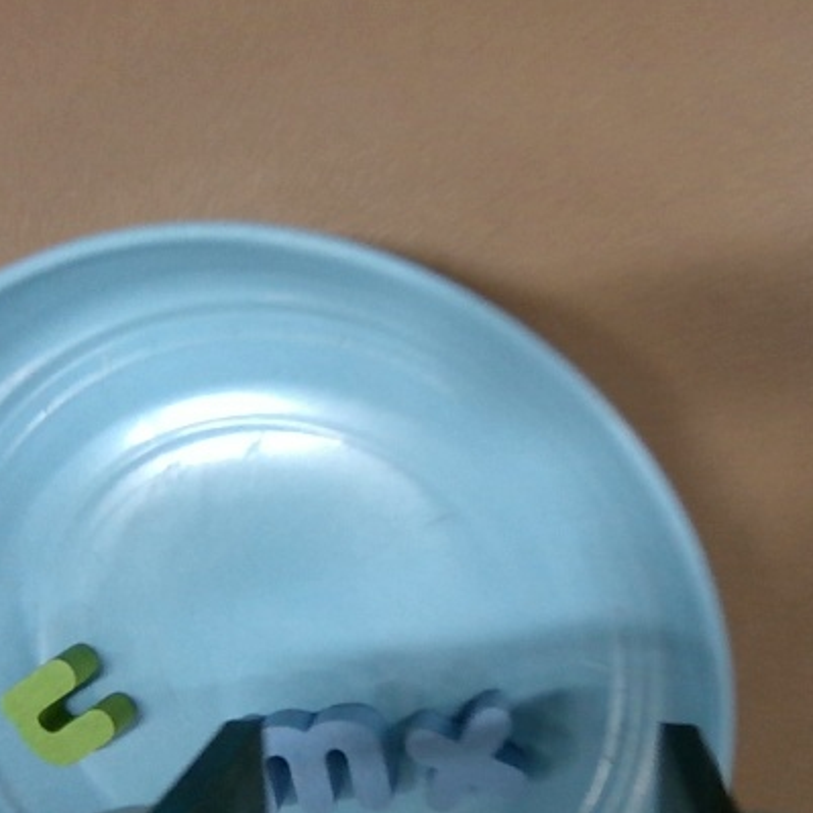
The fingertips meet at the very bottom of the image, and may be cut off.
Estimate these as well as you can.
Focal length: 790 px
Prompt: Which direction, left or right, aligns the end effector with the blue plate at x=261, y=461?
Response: left

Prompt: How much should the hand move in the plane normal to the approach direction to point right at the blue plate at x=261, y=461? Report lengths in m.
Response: left: 0.045, up: 0.065

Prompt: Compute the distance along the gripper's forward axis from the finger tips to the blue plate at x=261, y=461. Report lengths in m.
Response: 0.016

